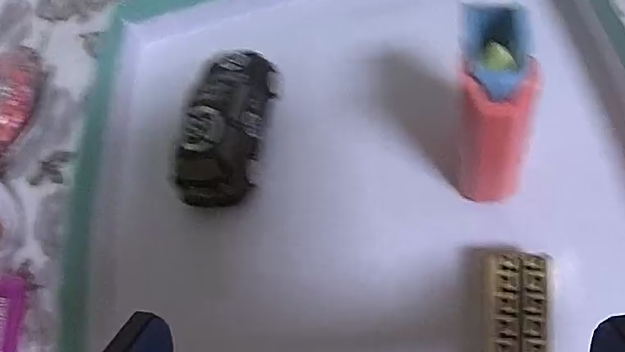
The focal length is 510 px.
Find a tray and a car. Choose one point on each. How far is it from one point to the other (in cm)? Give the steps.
Tray: pixel (324, 314), depth ~ 17.4 cm
Car: pixel (224, 121), depth ~ 18.5 cm
Offset across the image ~ 8.0 cm
Depth offset = 18.5 - 17.4 = 1.1 cm
Total distance = sqrt(offset across the image**2 + depth offset**2) = sqrt(8.0**2 + 1.1**2) = 8.1 cm
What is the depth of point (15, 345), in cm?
18.1
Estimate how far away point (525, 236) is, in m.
0.177
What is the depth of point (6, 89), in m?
0.234
